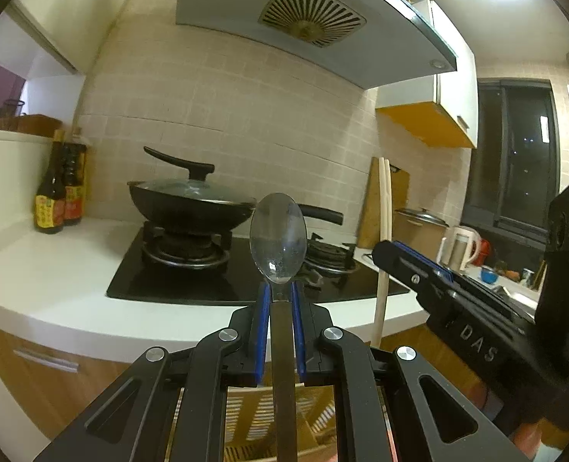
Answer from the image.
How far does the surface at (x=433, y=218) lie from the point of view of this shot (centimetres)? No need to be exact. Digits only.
84

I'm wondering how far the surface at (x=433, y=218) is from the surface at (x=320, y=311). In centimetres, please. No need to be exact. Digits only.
96

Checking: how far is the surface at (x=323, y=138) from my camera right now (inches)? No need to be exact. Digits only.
37

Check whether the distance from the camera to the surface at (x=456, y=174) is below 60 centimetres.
No

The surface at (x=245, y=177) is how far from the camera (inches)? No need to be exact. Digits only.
33

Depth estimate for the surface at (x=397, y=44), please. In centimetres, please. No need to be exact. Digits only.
53

